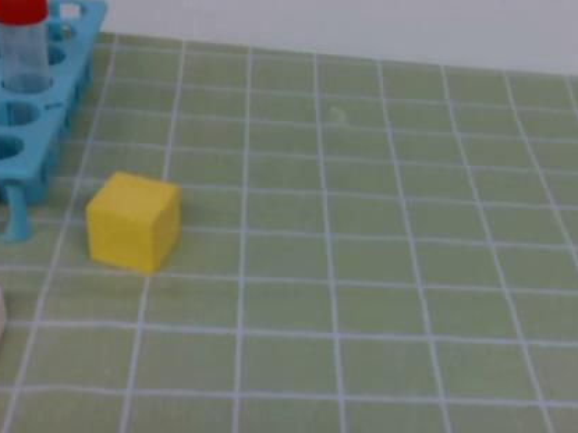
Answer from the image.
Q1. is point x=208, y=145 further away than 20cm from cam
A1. Yep.

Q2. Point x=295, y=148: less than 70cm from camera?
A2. Yep.

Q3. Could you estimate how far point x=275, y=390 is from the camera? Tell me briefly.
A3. The estimated depth of point x=275, y=390 from the camera is 38.6cm.

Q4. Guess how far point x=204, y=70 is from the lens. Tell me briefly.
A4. Measured from the camera, point x=204, y=70 is 61.6cm away.

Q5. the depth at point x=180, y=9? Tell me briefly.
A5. Point x=180, y=9 is at a depth of 63.3cm.

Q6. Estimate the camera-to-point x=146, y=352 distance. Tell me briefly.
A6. Point x=146, y=352 sits 39.9cm from the camera.

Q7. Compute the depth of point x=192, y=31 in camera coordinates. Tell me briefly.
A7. Point x=192, y=31 is at a depth of 64.3cm.

